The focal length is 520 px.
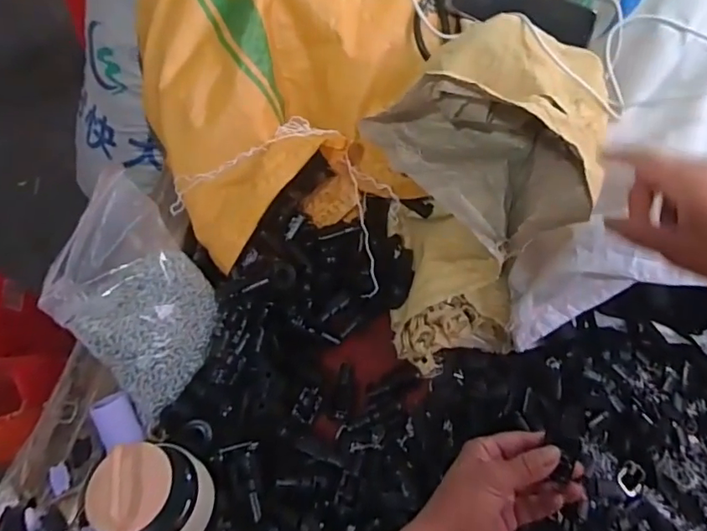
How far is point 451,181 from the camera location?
518 mm

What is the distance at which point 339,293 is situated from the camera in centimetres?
57.7

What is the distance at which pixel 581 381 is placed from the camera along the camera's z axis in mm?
503

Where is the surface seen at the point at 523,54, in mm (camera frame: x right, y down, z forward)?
(152, -188, 436)

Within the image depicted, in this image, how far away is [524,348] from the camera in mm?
512

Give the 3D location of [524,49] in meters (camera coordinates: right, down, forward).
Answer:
(0.153, -0.194, 0.438)

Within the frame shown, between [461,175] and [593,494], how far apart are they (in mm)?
306

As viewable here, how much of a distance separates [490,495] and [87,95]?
46.34 inches

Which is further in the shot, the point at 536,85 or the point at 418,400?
the point at 418,400

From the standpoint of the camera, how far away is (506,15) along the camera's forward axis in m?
0.449

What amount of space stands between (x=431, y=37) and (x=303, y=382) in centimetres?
37.7

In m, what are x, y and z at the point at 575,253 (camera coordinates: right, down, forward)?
(0.199, -0.013, 0.460)

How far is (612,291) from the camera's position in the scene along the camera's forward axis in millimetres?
484

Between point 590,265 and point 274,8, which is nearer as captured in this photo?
point 590,265

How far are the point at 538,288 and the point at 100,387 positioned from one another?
428 mm

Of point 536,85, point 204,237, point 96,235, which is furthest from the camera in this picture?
point 204,237

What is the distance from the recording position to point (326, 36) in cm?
52.2

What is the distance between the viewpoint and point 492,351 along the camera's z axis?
1.744ft

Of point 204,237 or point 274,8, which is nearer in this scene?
point 274,8

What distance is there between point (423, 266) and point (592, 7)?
1.195 ft

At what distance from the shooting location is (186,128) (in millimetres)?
535

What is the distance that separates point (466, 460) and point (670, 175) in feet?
0.844

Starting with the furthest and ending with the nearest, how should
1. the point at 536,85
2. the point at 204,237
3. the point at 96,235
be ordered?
1. the point at 204,237
2. the point at 96,235
3. the point at 536,85
